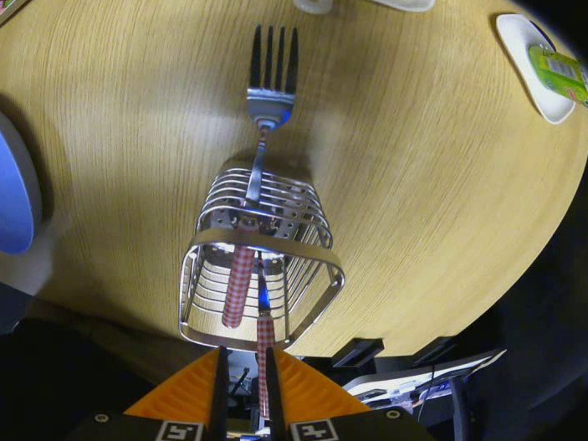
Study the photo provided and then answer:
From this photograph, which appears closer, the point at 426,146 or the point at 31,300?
the point at 426,146

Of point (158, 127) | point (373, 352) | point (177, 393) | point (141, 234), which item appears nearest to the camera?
point (177, 393)

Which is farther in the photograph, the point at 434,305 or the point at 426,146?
the point at 434,305

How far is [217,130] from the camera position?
0.570 feet

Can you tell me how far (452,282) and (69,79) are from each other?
0.436 meters

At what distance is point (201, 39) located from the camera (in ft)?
0.435

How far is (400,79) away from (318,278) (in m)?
0.212

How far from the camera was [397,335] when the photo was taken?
33.9cm

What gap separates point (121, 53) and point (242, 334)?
377 mm

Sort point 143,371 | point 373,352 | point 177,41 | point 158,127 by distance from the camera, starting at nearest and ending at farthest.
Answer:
point 177,41
point 158,127
point 143,371
point 373,352

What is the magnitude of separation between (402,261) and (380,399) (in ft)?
1.687

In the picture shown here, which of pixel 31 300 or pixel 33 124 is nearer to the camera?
pixel 33 124

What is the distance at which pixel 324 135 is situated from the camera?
18.0cm

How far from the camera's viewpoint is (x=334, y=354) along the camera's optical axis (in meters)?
0.359

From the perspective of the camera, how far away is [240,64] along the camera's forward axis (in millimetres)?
147

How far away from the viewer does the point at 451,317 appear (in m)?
0.324

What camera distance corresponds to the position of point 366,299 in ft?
0.937

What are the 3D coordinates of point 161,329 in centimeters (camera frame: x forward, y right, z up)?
(32.0, -17.9, -17.3)

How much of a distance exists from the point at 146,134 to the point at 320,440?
0.717 feet

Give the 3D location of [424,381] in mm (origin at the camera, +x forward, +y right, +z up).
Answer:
(482, 329, -411)

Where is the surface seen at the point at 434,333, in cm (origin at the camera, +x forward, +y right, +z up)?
(34.6, 22.3, -18.7)

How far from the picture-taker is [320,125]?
17.6 cm

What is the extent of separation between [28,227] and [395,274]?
0.385m
